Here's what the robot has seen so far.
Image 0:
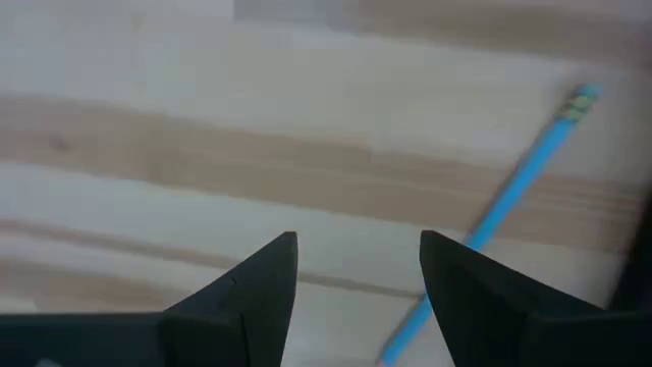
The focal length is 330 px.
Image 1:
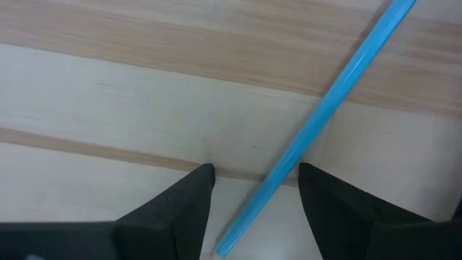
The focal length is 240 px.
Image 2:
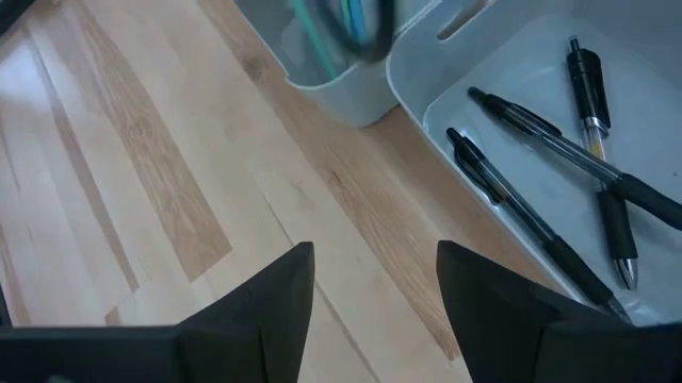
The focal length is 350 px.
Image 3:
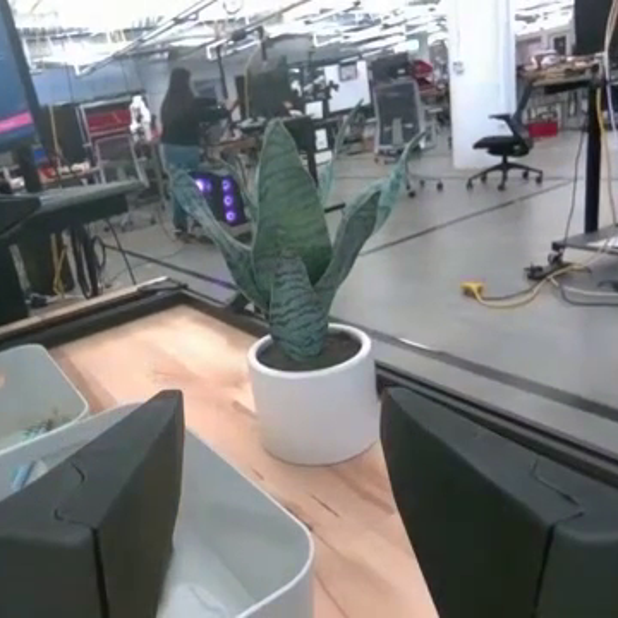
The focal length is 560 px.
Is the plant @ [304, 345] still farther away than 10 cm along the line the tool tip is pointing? yes
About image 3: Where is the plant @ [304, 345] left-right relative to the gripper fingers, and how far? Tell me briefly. 4.5 cm right to line up with the plant @ [304, 345].
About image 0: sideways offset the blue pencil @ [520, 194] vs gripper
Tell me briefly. Just about 8.8 cm right.
